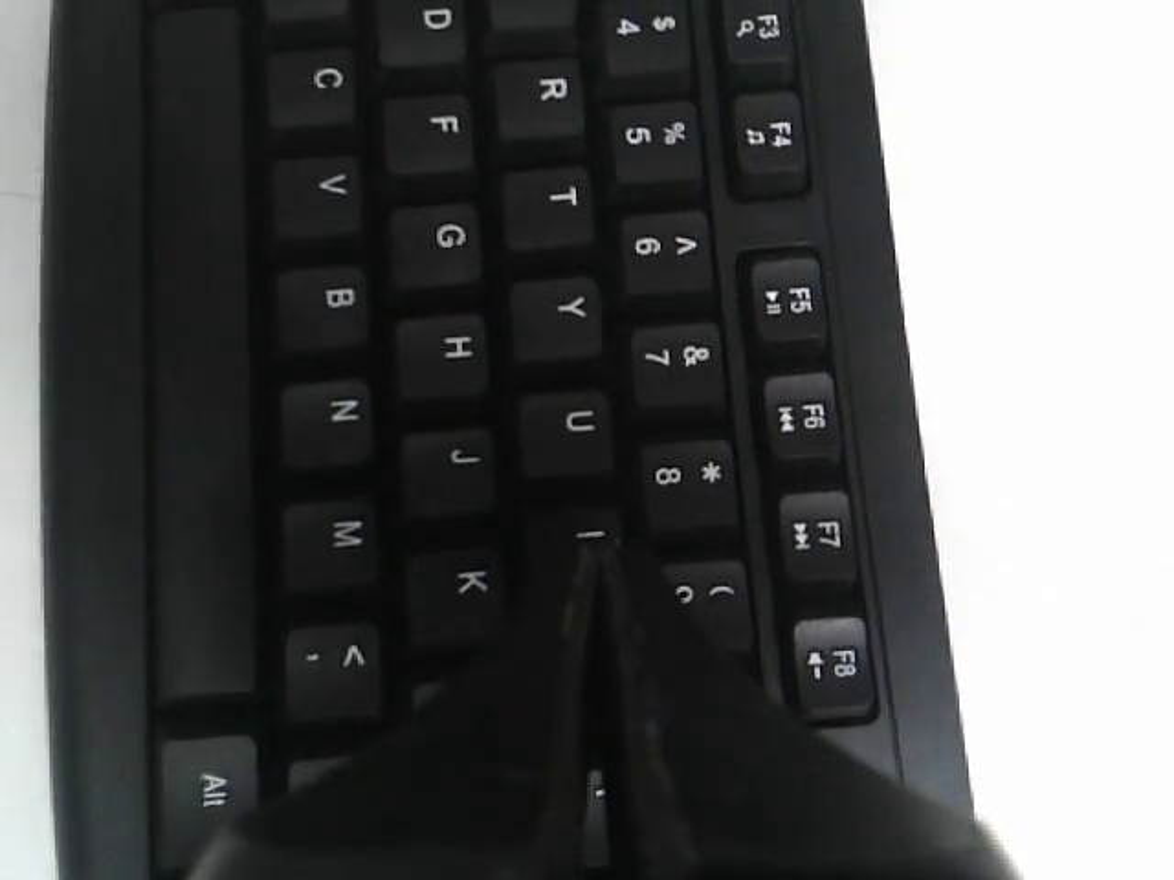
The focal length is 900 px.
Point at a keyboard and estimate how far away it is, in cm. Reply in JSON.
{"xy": [437, 294], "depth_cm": 14.5}
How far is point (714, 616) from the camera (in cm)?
13.6
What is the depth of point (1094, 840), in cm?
15.4
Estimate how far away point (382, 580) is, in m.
0.138
